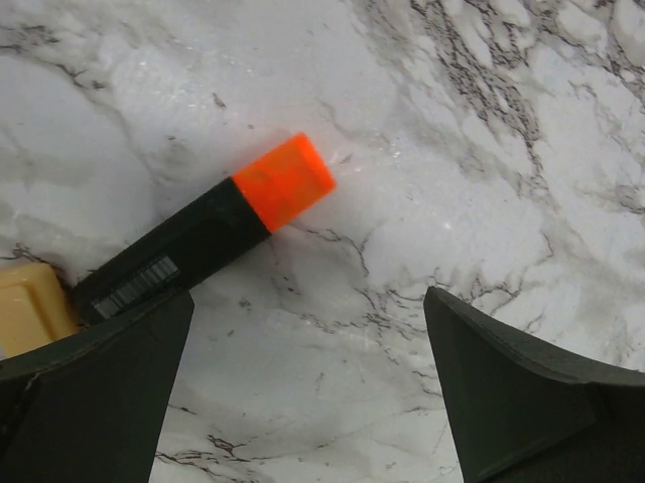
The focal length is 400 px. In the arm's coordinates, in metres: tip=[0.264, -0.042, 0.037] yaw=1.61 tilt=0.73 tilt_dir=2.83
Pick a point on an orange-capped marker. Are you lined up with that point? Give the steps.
Orange-capped marker: pixel (238, 213)
Where the gripper would land, going straight down: (292, 278)
Error right in the image: about -0.024 m
Error up in the image: about 0.032 m
Image right, in the arm's axes = (cos(yaw), sin(yaw)) = (cos(1.61), sin(1.61)) = (-0.039, 0.999)
Image up, in the arm's axes = (-sin(yaw), cos(yaw)) = (-0.999, -0.039)
Move = error right * image right + error up * image up = -0.024 * (-0.039, 0.999) + 0.032 * (-0.999, -0.039) = (-0.031, -0.025) m
Goal = tip + move = (0.264, -0.042) + (-0.031, -0.025) = (0.233, -0.067) m
Length of the move = sqrt((-0.031)^2 + (-0.025)^2) = 0.040 m
Lined up (within 0.02 m)? 0.040 >= 0.02, so no
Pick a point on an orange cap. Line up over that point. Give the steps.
Orange cap: pixel (289, 178)
Where the gripper would land, going straight down: (292, 278)
Error right in the image: about -0.004 m
Error up in the image: about 0.044 m
Image right, in the arm's axes = (cos(yaw), sin(yaw)) = (cos(1.61), sin(1.61)) = (-0.039, 0.999)
Image up, in the arm's axes = (-sin(yaw), cos(yaw)) = (-0.999, -0.039)
Move = error right * image right + error up * image up = -0.004 * (-0.039, 0.999) + 0.044 * (-0.999, -0.039) = (-0.044, -0.006) m
Goal = tip + move = (0.264, -0.042) + (-0.044, -0.006) = (0.220, -0.048) m
Length of the move = sqrt((-0.044)^2 + (-0.006)^2) = 0.044 m
Lined up already (within 0.02 m)? 0.044 >= 0.02, so no
